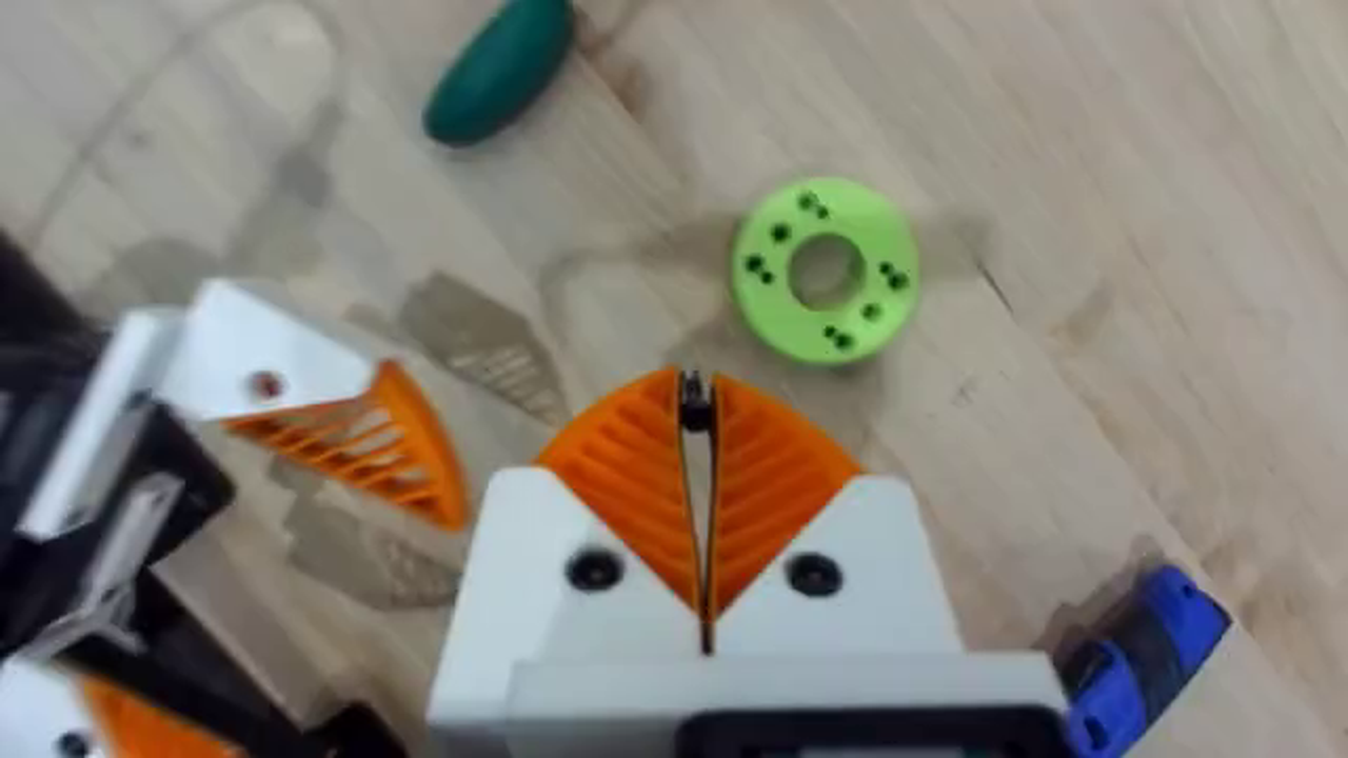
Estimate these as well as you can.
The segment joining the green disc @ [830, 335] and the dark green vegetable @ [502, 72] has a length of 19.5 centimeters.
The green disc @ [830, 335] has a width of 8.8 centimeters.
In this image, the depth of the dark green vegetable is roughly 34.6 centimeters.
